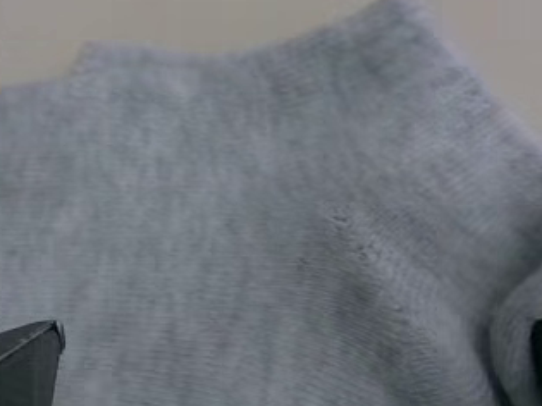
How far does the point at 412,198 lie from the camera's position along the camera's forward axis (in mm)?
114

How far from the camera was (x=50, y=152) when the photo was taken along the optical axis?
139 mm

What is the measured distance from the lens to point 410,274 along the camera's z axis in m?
0.107

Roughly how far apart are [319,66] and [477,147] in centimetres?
3.6

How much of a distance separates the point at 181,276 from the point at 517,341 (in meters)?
0.055

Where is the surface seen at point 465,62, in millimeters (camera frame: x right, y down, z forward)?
(34, -24, 126)

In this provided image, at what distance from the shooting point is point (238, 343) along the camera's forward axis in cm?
10.8

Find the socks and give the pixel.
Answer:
(172,322)

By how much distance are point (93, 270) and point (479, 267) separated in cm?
6.7

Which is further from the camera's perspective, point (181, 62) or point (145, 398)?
point (181, 62)

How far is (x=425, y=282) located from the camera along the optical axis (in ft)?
0.348

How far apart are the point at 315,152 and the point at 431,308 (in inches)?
1.47

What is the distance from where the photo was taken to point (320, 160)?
0.124 meters

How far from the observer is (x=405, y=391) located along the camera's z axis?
9.8cm

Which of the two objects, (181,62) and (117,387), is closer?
(117,387)

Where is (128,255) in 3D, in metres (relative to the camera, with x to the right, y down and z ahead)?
(-0.026, 0.010, 0.122)

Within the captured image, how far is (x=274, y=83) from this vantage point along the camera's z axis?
0.138 m
